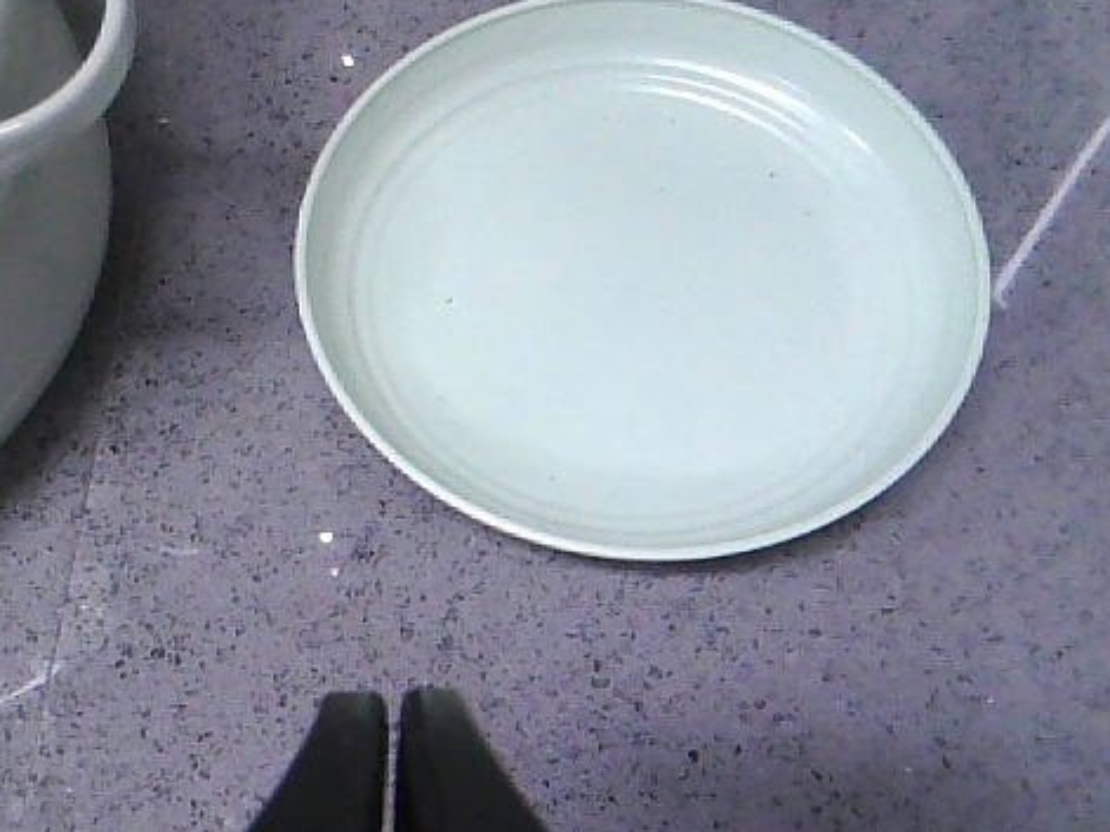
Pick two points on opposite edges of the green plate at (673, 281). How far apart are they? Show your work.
True size ≈ 19.2 cm
Endpoints: (303, 207), (984, 343)
Size in pixels = √((984 − 303)² + (343 − 207)²) = 694 px
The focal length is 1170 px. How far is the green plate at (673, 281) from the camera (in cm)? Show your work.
Depth = focal length × true size ÷ size in pixels = 1170 × 19.2 ÷ 694 = 32.4 cm
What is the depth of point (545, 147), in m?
0.373
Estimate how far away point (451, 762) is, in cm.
10.0
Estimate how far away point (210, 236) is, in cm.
37.9
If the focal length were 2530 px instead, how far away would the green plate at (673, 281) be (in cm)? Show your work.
Depth = focal length × true size ÷ size in pixels = 2530 × 19.2 ÷ 694 = 70.0 cm
